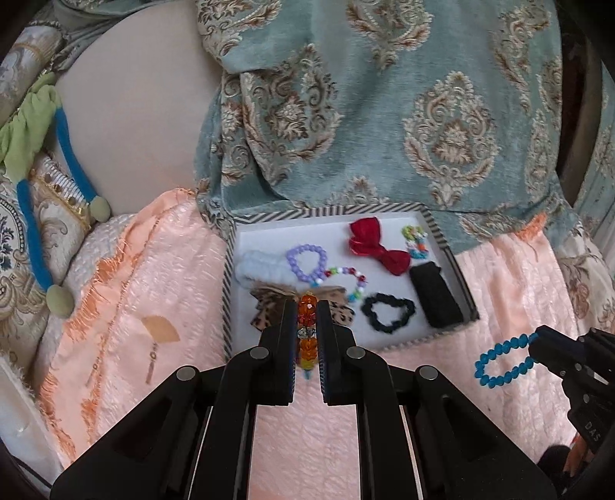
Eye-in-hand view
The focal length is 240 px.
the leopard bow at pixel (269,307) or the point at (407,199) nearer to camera The leopard bow at pixel (269,307).
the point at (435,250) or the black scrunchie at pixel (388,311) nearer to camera The black scrunchie at pixel (388,311).
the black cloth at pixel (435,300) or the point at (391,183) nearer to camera The black cloth at pixel (435,300).
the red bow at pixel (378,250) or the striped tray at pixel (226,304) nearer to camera The striped tray.
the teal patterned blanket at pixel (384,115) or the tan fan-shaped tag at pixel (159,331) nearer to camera The tan fan-shaped tag.
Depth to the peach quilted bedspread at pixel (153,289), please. Roughly 318 millimeters.
